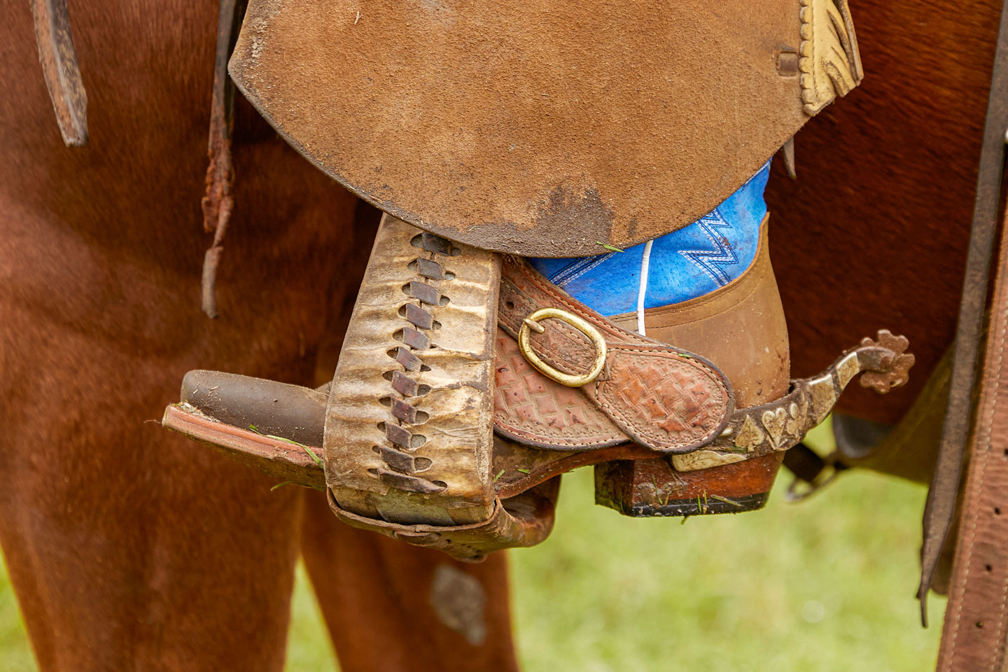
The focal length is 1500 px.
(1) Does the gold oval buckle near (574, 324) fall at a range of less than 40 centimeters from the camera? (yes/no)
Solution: No.
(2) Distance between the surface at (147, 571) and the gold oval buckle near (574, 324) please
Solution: About 31.2 centimeters, straight-line.
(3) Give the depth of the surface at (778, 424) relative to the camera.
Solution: Around 78.9 centimeters.
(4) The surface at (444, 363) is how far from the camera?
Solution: Its depth is about 72.9 centimeters.
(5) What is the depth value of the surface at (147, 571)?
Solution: Depth: 88.2 centimeters.
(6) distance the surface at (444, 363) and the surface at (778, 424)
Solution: About 18.6 centimeters.
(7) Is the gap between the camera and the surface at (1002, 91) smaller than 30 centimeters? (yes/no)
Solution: No.
